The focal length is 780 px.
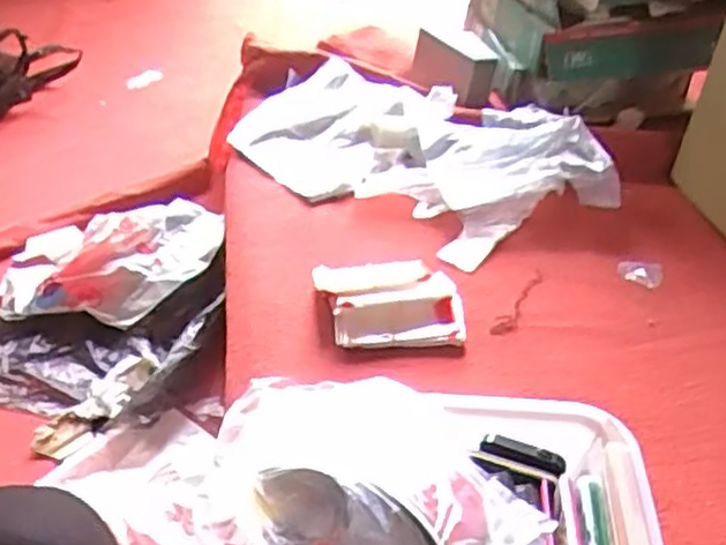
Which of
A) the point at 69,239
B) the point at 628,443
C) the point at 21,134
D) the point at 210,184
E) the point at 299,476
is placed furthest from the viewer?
the point at 21,134

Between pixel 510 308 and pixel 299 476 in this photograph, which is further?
pixel 510 308

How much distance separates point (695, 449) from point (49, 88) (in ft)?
4.646

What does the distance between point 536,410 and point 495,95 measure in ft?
2.460

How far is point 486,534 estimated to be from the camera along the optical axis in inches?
17.71

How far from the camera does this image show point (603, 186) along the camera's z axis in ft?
3.043

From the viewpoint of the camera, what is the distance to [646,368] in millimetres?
735

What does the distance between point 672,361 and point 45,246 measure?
86.1cm

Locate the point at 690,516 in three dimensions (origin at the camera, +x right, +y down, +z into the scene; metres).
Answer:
(0.259, 0.193, 0.602)

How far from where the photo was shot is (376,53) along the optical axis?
1.333 metres

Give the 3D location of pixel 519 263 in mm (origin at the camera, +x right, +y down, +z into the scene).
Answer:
(175, -10, 860)

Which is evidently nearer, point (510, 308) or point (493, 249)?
point (510, 308)

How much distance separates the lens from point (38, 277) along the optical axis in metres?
1.055

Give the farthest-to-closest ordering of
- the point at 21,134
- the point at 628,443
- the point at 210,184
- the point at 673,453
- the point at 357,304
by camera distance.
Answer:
the point at 21,134 > the point at 210,184 > the point at 357,304 > the point at 673,453 > the point at 628,443

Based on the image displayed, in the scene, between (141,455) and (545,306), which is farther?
(141,455)

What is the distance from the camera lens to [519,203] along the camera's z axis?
0.923 meters

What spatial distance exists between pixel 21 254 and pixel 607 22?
90.9 centimetres

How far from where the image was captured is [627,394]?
708mm

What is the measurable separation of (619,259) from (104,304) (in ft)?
2.113

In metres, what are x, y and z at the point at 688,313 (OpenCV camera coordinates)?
(0.341, 0.043, 0.797)

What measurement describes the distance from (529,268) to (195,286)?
17.37 inches

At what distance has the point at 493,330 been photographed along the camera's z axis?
30.42 inches

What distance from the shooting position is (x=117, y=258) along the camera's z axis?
3.444ft
